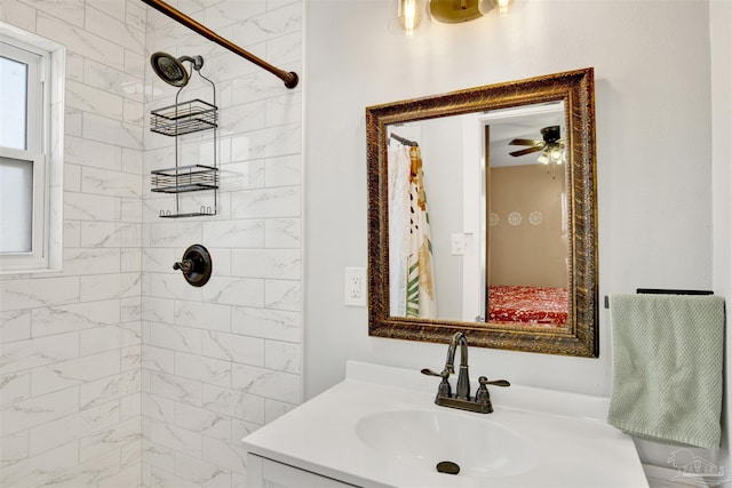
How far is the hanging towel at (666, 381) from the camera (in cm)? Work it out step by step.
Edge pixels: (667, 294), (667, 443)
Actual size ≈ 34.5 cm
Size in pixels = 443 - 294 = 149 px
Focal length ≈ 410 px
Distance from the camera = focal length * actual size / size in pixels = 410 * 34.5 / 149 = 94.9 cm
